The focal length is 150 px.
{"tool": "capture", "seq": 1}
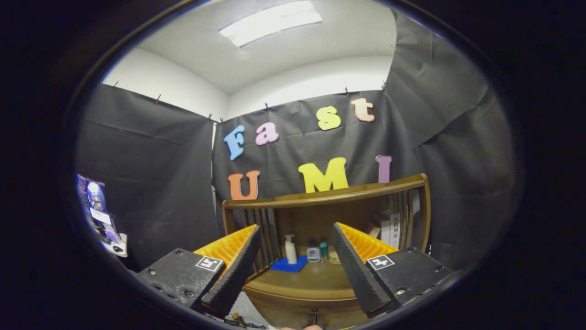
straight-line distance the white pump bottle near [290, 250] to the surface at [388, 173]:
83.4 centimetres
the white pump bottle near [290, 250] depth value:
56.3 centimetres
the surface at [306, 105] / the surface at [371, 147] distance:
70.2 centimetres
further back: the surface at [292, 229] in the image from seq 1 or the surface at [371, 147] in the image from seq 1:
the surface at [371, 147] in the image from seq 1
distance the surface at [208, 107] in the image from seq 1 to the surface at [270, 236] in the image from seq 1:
247.7 centimetres
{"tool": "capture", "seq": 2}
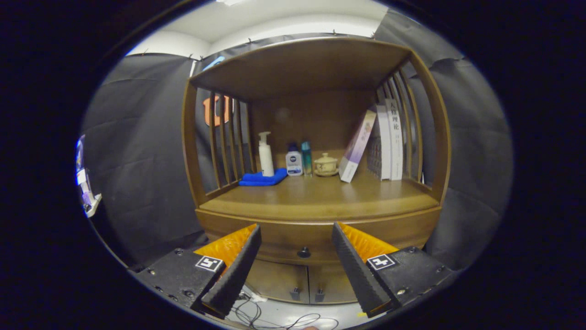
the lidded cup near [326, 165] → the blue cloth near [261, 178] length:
22.0 centimetres
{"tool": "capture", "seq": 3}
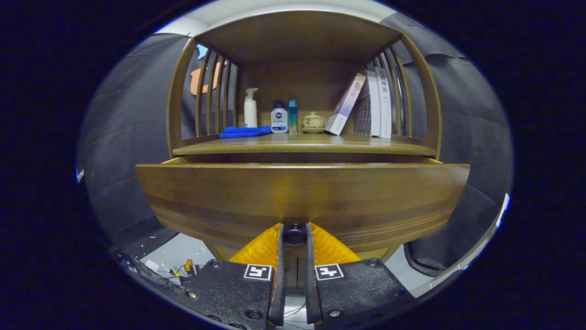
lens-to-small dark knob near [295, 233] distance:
11.6 centimetres
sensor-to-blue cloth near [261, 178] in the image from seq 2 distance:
47.2 centimetres
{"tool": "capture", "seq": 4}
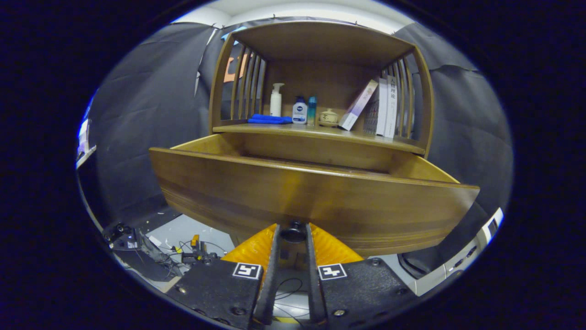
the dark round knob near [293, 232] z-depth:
12.2 centimetres
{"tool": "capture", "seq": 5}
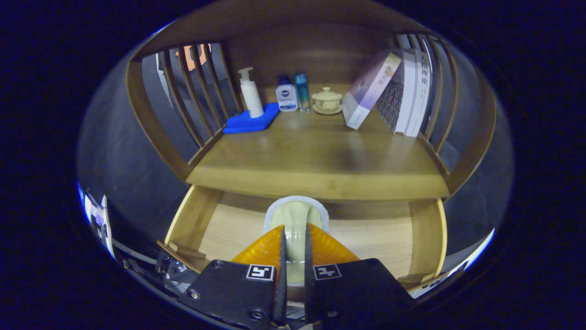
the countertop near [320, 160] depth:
25.2 centimetres
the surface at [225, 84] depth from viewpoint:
37.4 centimetres
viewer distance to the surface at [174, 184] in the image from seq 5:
91.0 centimetres
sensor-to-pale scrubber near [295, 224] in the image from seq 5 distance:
12.9 centimetres
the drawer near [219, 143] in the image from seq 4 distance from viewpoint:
34.2 centimetres
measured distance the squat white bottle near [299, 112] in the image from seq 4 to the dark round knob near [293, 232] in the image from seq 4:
56.2 centimetres
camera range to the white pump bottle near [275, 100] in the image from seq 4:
54.6 centimetres
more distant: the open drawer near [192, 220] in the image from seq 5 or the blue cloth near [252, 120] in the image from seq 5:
the blue cloth
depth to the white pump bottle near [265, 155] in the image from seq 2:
53.4 centimetres
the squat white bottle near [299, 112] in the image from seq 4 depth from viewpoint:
57.8 centimetres
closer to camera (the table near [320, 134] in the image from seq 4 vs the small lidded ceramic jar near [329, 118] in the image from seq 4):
the table
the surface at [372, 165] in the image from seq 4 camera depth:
41.4 centimetres
